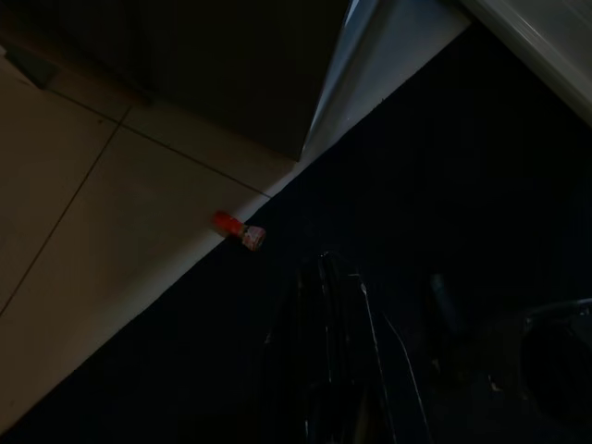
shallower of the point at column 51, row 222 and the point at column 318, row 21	the point at column 318, row 21
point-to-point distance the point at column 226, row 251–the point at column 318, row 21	0.414 m
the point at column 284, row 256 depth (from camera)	0.641 m
